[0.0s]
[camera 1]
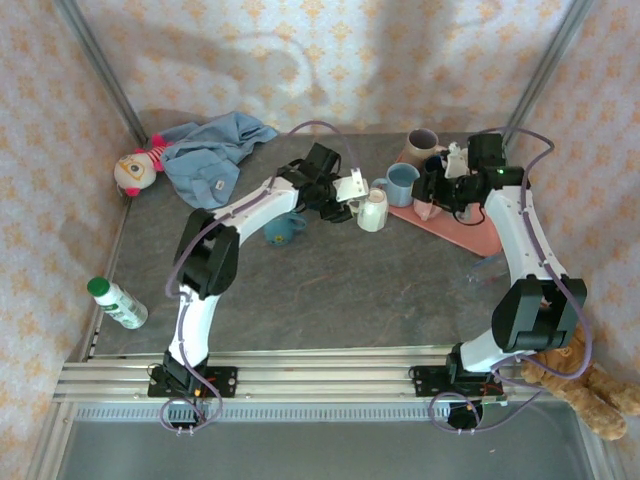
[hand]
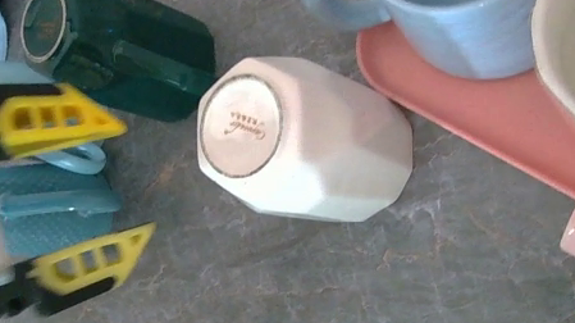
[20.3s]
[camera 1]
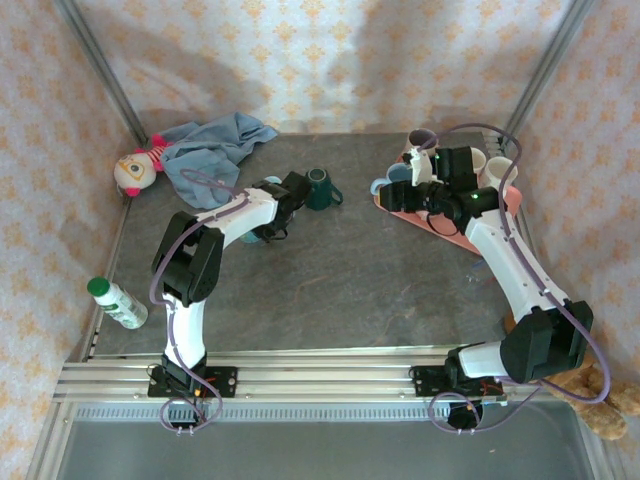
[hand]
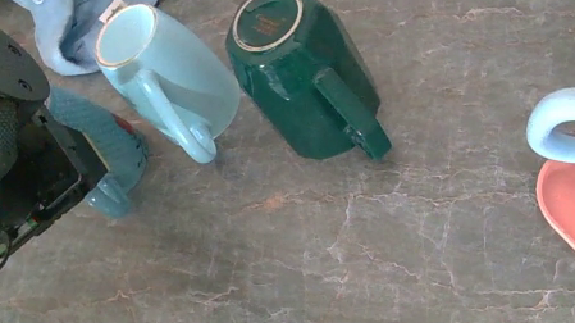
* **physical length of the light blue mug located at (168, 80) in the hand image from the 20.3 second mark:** 12.5 cm
